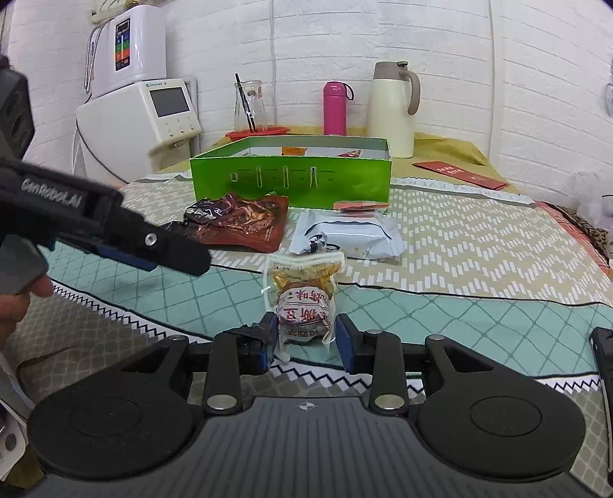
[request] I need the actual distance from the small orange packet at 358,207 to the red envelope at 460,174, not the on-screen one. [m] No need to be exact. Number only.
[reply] 0.40
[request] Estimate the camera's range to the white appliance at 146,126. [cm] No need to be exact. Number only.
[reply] 69
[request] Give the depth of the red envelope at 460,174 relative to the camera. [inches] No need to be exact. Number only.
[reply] 21
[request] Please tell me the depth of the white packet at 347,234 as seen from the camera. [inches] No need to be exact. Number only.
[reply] 10
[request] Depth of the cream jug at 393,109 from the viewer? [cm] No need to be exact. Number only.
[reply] 63
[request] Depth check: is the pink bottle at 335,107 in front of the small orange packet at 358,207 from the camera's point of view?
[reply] no
